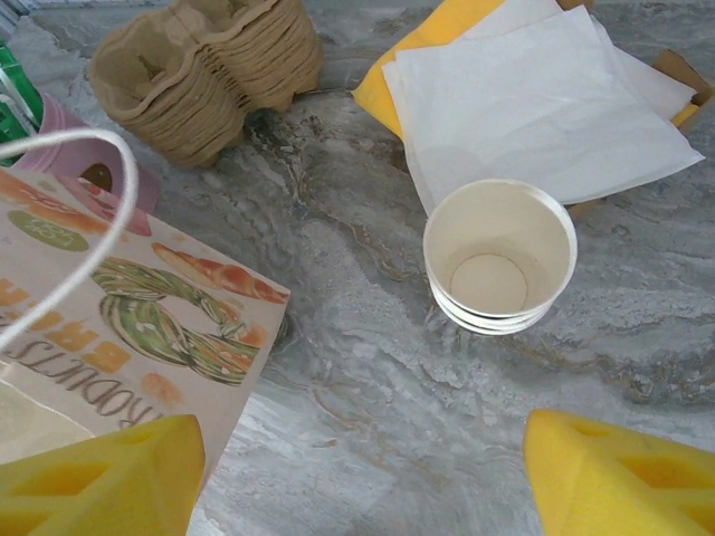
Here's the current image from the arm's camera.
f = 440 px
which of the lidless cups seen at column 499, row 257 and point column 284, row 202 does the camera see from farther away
point column 284, row 202
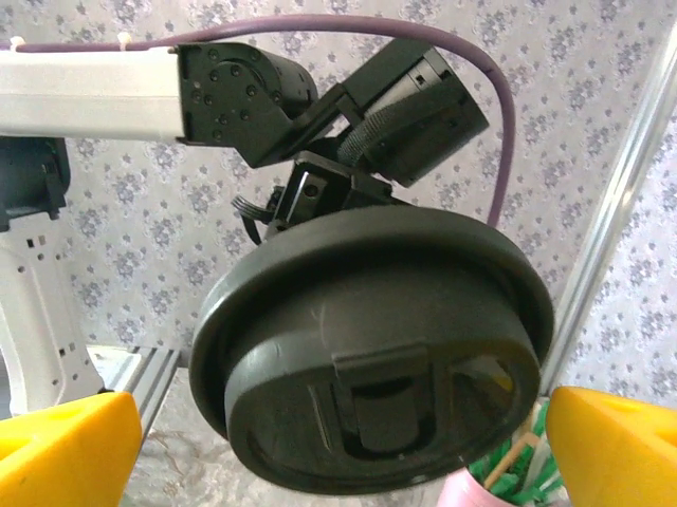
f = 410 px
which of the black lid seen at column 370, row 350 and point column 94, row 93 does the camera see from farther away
point column 94, row 93
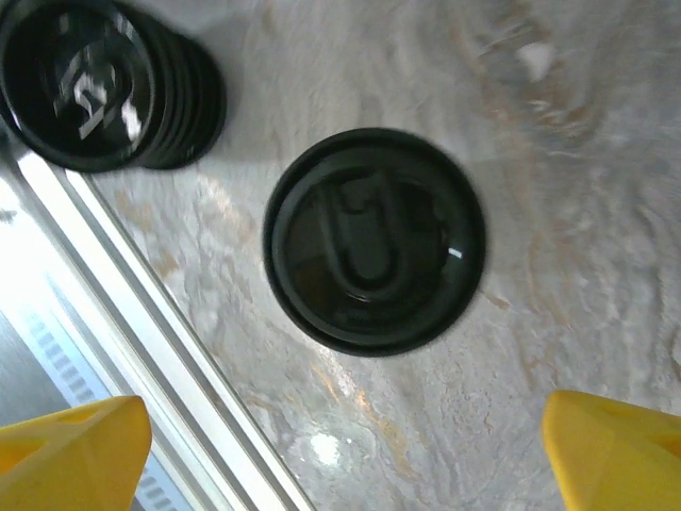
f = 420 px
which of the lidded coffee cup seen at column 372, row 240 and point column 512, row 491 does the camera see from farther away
point column 512, row 491
